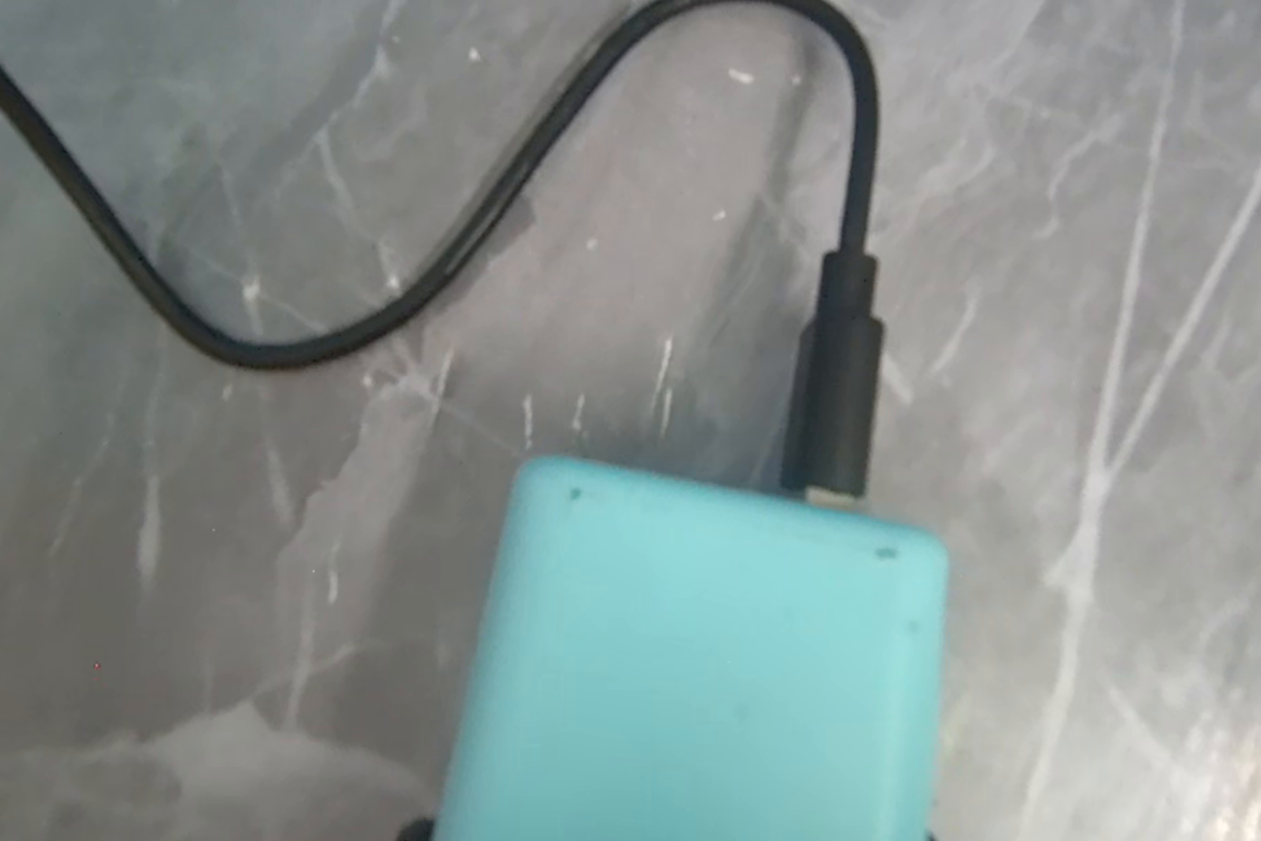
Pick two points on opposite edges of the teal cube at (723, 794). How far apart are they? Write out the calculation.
Physical span ≈ 3.9 cm
Edge pixels: (457, 745), (926, 832)
Span in the image = √((926 − 457)² + (832 − 745)²) = 477 px
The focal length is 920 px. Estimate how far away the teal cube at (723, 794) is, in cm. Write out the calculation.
Distance = focal length × physical span / span in the image = 920 × 3.9 / 477 = 7.5 cm
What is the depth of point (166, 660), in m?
0.104
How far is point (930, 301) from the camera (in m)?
0.109
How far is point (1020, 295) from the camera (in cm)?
10.9
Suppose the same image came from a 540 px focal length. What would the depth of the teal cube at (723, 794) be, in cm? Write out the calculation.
Distance = focal length × physical span / span in the image = 540 × 3.9 / 477 = 4.4 cm
